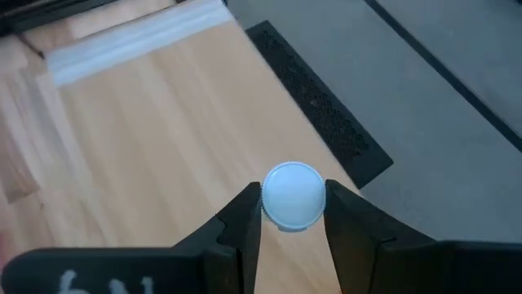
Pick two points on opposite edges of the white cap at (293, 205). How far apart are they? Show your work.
True size ≈ 2.7 cm
Edges: (293, 162), (293, 231)
Size in pixels = 231 − 162 = 69 px
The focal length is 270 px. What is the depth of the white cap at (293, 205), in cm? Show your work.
Depth = focal length × true size / size in pixels = 270 × 2.7 / 69 = 10.6 cm
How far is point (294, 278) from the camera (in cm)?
20.6
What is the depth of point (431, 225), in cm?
123.2
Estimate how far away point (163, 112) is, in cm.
25.1
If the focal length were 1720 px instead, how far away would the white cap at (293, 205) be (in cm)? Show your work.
Depth = focal length × true size / size in pixels = 1720 × 2.7 / 69 = 67.3 cm
